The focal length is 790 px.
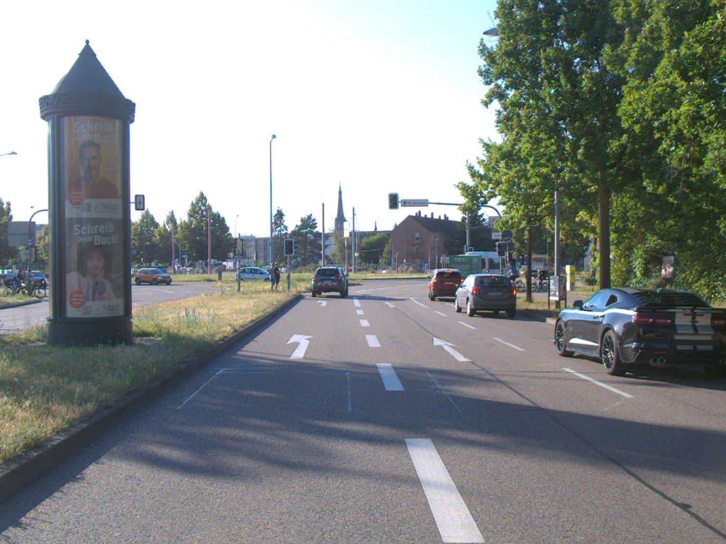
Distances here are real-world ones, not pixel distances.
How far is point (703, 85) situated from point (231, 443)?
11.4 metres

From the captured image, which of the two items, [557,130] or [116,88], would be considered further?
[557,130]

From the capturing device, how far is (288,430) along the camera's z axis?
7.84 m

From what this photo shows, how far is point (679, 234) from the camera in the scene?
29.3 meters

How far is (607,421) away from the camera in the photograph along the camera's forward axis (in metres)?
8.50

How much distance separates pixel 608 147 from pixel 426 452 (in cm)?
1769

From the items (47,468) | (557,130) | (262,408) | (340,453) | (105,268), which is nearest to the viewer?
(47,468)

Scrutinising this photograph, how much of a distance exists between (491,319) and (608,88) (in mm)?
7664

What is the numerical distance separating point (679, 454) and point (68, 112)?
443 inches

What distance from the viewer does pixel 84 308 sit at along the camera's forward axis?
45.7 feet

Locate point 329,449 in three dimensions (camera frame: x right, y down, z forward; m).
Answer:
(-0.30, 1.49, 6.95)

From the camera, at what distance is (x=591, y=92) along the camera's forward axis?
893 inches

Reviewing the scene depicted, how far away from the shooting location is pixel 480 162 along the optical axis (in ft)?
117

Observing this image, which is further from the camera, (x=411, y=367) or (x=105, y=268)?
(x=105, y=268)

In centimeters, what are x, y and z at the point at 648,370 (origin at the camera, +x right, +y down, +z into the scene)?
(407, 134, 1145)

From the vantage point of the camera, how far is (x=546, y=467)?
641 centimetres

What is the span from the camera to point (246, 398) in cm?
971

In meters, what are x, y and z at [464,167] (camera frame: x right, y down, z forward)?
(4.24, -4.19, 33.32)

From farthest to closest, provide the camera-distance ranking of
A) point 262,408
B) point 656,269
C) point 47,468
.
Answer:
point 656,269, point 262,408, point 47,468

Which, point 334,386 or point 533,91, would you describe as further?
point 533,91

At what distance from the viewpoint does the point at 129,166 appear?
14509mm

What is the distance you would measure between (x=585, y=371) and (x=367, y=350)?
174 inches

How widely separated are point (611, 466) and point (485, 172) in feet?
90.8
